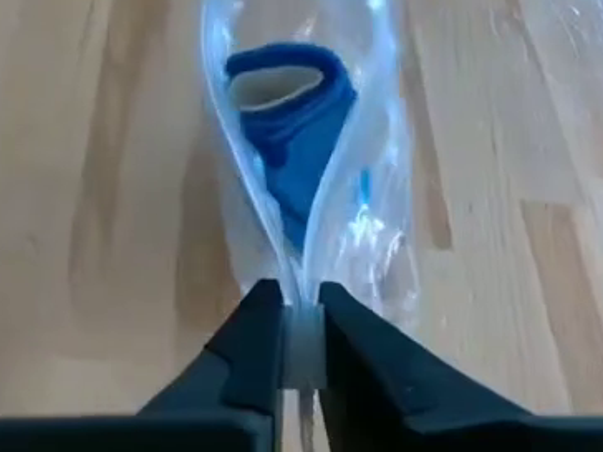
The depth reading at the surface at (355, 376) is 7.4cm.
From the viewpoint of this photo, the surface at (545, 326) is 26.7cm away.
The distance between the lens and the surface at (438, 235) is 27.1cm.
